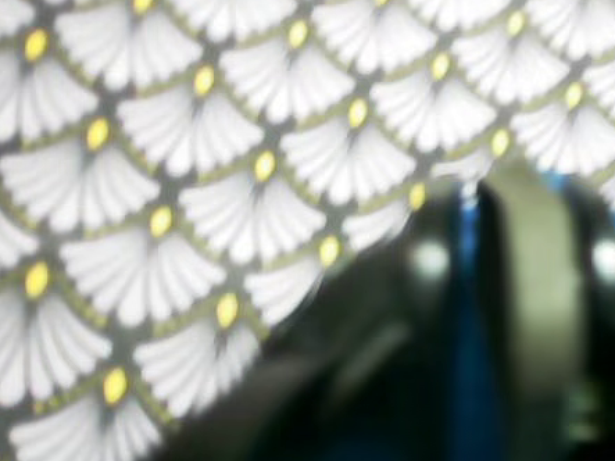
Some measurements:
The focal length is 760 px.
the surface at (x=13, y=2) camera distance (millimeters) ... 208
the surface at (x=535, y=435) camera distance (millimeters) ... 94
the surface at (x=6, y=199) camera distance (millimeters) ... 189
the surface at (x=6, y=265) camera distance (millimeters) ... 184
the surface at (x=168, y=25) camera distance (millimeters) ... 207
